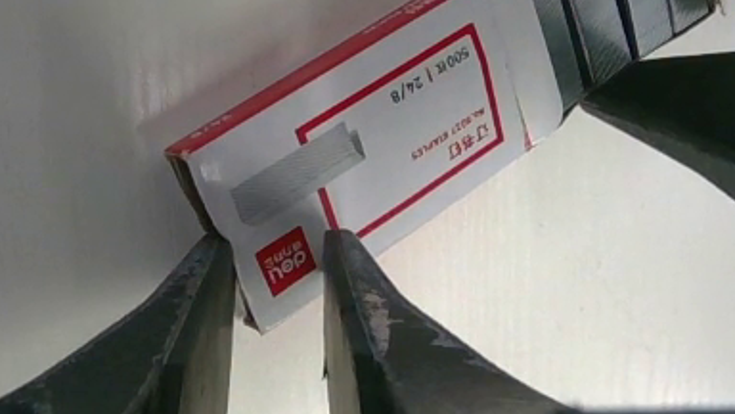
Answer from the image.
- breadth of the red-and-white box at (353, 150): 3.8 centimetres
